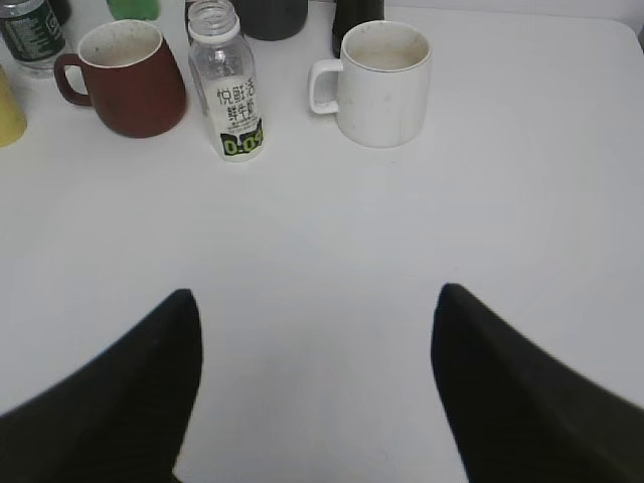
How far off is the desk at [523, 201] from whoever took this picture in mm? 434
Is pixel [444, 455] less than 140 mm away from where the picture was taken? No
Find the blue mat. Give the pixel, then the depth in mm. Not in view
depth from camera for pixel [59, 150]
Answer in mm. 480
